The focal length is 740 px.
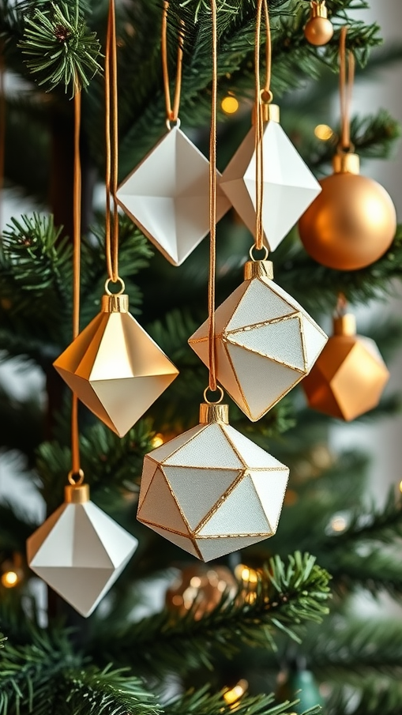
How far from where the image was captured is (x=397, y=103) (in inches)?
39.4

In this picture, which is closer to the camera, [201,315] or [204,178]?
[204,178]

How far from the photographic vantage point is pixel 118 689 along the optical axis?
399 millimetres

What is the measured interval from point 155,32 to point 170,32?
0.12 m

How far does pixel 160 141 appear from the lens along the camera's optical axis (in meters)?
0.42

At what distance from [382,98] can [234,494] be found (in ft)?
2.71

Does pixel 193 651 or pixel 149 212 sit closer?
pixel 149 212

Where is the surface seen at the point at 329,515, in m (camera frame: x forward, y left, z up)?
(0.69, -0.12, -0.15)

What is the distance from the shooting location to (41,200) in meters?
0.75

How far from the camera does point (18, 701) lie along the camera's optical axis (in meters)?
0.42

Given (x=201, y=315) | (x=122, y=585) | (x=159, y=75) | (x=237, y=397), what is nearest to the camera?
(x=237, y=397)

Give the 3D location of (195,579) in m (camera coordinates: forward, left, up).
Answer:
(0.65, 0.00, -0.20)

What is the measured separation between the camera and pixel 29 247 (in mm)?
408

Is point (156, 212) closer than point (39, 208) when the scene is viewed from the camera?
Yes

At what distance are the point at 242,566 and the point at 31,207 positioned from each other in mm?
611

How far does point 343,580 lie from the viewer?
602 millimetres

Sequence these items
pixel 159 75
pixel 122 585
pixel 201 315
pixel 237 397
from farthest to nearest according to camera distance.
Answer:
pixel 122 585, pixel 201 315, pixel 159 75, pixel 237 397

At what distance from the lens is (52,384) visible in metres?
0.57

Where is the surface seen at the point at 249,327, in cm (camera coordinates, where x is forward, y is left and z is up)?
(36, -2, 1)

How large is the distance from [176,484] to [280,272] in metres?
0.27

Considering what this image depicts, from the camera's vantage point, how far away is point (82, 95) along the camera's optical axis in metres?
0.54

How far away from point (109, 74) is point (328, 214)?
17 centimetres

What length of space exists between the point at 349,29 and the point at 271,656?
1.80ft
